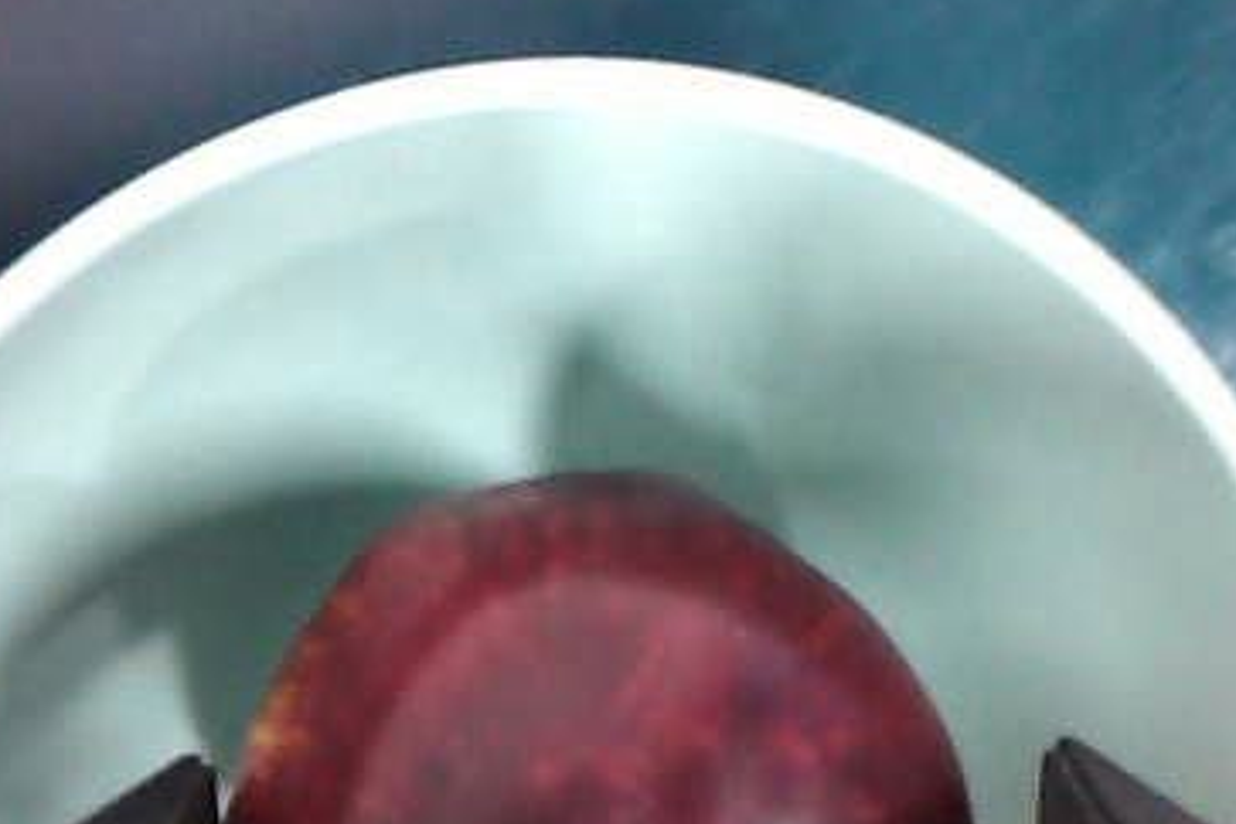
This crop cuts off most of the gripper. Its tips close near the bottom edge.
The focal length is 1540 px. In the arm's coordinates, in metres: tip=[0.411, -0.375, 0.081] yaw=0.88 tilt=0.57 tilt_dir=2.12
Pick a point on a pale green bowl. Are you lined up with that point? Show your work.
Pale green bowl: at (423, 284)
Where the gripper would land: (647, 792)
Offset right in the image ≈ -0.018 m
Offset up in the image ≈ 0.044 m
Image right, in the arm's axes = (cos(yaw), sin(yaw)) = (cos(0.88), sin(0.88)) = (0.637, 0.771)
Image up, in the arm's axes = (-sin(yaw), cos(yaw)) = (-0.771, 0.637)
Move = offset right · image right + offset up · image up = -0.018 · (0.637, 0.771) + 0.044 · (-0.771, 0.637) = (-0.045, 0.014) m
Target = tip + move = (0.411, -0.375) + (-0.045, 0.014) = (0.366, -0.361) m
Distance to move = √((-0.045)² + 0.014²) = 0.047 m
Lined up (within 0.02 m)? 0.047 ≥ 0.02, so no
